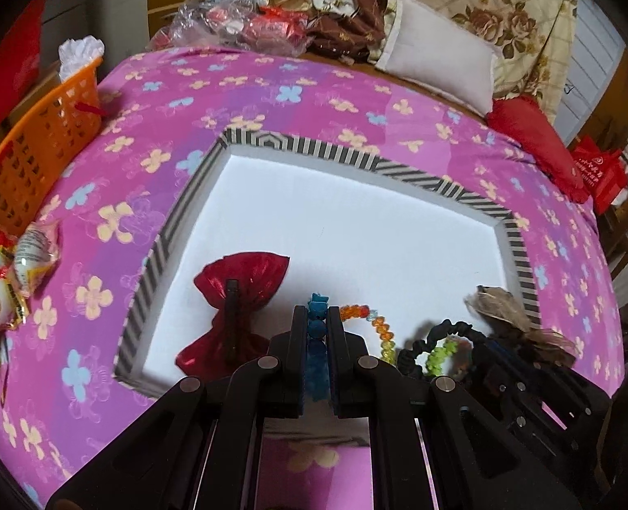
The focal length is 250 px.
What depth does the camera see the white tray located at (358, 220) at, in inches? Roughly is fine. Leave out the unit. 9
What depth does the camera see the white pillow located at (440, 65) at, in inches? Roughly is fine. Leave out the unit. 20
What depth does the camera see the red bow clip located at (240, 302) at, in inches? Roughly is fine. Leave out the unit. 6
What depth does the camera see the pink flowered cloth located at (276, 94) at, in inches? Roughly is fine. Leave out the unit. 13
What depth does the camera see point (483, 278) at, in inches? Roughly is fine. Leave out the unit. 9
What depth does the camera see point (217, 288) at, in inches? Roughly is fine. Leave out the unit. 6
